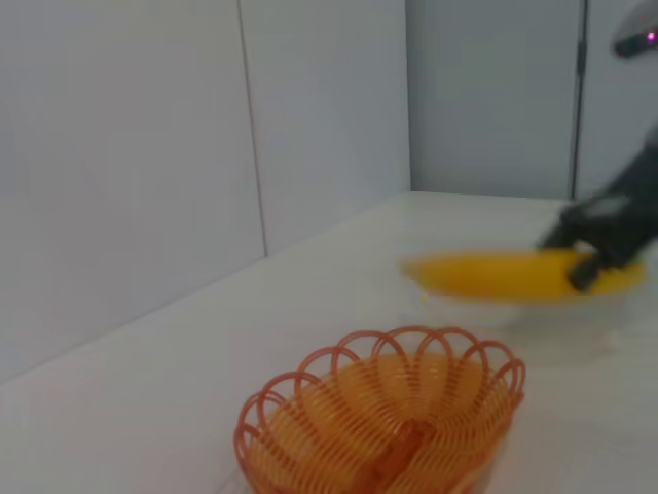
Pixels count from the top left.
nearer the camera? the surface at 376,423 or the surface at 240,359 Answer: The surface at 376,423.
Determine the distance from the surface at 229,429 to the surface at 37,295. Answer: ~8.2 inches.
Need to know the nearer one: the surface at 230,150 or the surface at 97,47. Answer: The surface at 97,47.
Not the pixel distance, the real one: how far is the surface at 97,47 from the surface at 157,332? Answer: ~9.7 inches.
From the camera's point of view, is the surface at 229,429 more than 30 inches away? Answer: No.
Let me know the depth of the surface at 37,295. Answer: ~19.7 inches.
